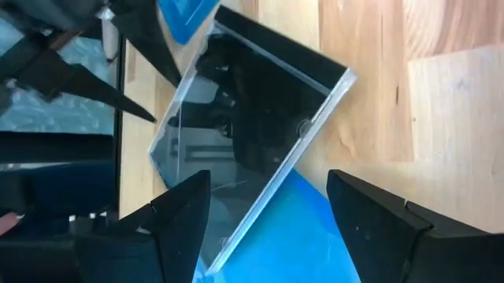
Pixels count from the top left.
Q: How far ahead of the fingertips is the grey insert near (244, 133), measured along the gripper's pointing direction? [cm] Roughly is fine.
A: 6
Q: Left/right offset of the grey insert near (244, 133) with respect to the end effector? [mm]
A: left by 15
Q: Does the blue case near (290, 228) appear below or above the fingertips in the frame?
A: Below.
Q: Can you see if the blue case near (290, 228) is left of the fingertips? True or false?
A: False.
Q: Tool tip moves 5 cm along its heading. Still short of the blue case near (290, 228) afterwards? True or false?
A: False.
